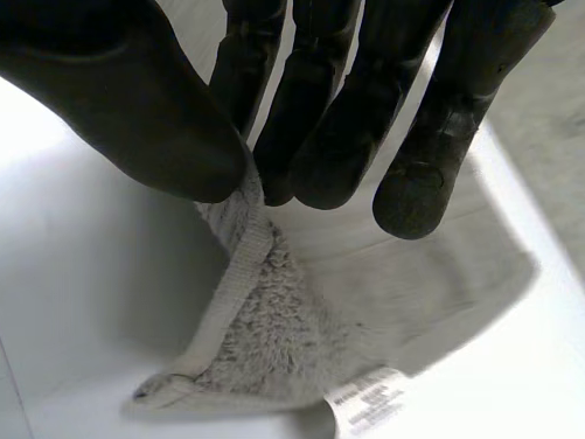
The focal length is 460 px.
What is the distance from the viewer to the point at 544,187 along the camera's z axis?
0.528 meters

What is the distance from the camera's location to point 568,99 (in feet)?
1.656

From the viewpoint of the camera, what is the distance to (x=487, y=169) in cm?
49.9

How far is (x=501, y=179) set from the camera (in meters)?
0.513

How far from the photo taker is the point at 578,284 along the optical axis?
504 mm

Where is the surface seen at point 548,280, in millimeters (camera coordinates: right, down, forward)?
(250, 61, 463)

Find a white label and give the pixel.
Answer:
(367, 401)

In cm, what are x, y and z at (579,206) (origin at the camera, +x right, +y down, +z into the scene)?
(30.7, -1.4, 51.0)

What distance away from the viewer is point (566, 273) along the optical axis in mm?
500

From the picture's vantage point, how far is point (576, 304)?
47.6cm

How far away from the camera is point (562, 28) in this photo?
0.501 meters
